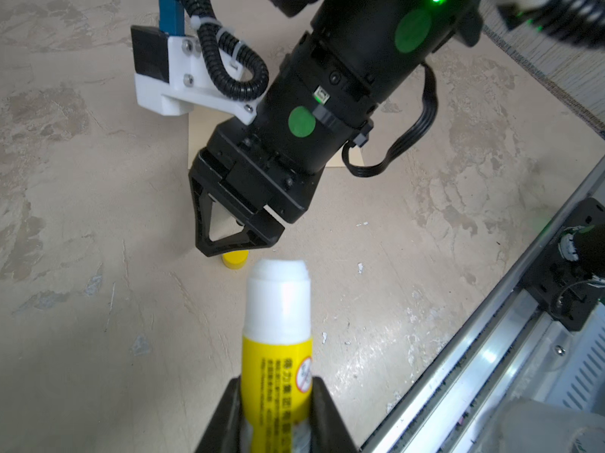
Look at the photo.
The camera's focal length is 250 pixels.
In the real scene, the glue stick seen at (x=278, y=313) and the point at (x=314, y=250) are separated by 0.204 metres, point to point.
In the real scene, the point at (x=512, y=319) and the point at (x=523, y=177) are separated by 0.202 metres, point to point.
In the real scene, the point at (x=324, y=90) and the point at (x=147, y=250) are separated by 0.217 metres, point to point.
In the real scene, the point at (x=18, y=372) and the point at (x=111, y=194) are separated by 0.158 metres, point to point.
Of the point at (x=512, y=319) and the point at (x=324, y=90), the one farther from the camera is the point at (x=512, y=319).
